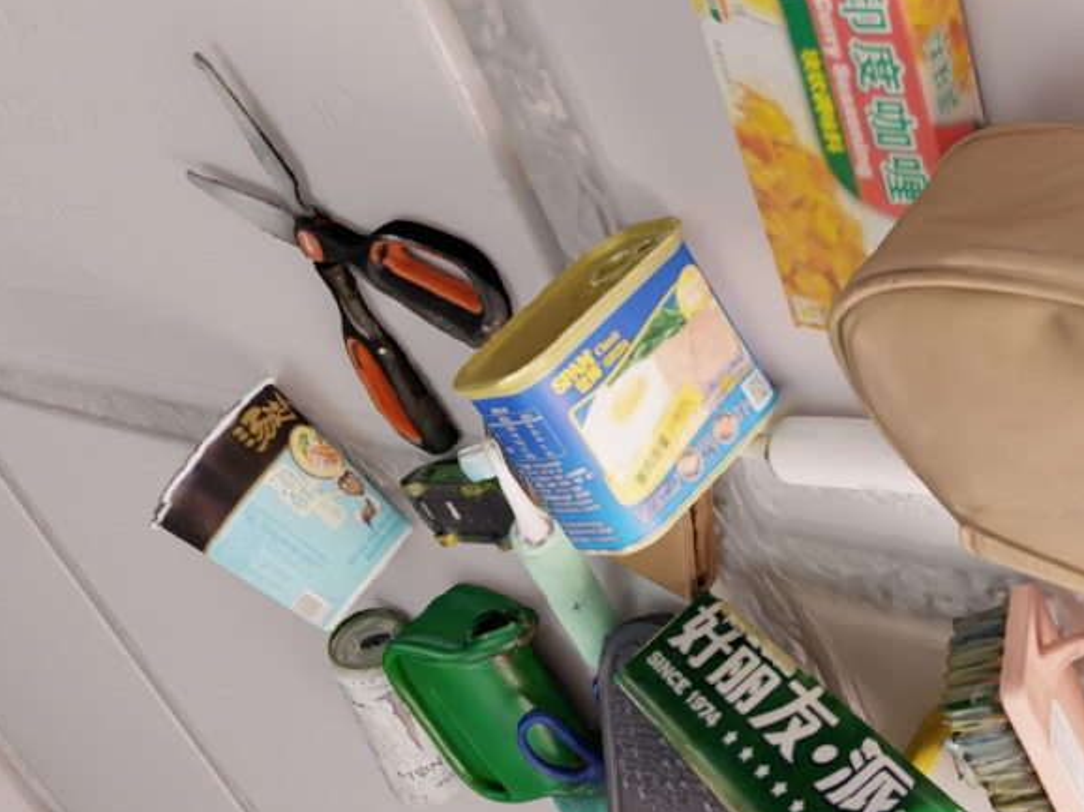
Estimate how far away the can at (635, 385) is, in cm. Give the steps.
Edges: (515, 473), (722, 304)
True span parallel to the image plane ≈ 9.9 cm
Apparent span = √((722 − 515)² + (473 − 304)²) = 267 px
Focal length ≈ 1720 px
Depth = focal length × true span ÷ apparent span = 1720 × 9.9 ÷ 267 = 63.8 cm
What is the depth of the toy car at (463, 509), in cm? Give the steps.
Edges: (409, 503), (508, 503)
True span parallel to the image plane ≈ 5.1 cm
Apparent span = 508 − 409 = 99 px
Depth = focal length × true span ÷ apparent span = 1720 × 5.1 ÷ 99 = 88.6 cm
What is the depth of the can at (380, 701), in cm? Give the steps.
Edges: (357, 610), (422, 805)
True span parallel to the image plane ≈ 13.6 cm
Apparent span = √((422 − 357)² + (805 − 610)²) = 206 px
Depth = focal length × true span ÷ apparent span = 1720 × 13.6 ÷ 206 = 113.6 cm
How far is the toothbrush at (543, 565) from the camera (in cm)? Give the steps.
Edges: (463, 446), (599, 663)
True span parallel to the image plane ≈ 11.9 cm
Apparent span = √((599 − 463)² + (663 − 446)²) = 256 px
Depth = focal length × true span ÷ apparent span = 1720 × 11.9 ÷ 256 = 80.0 cm
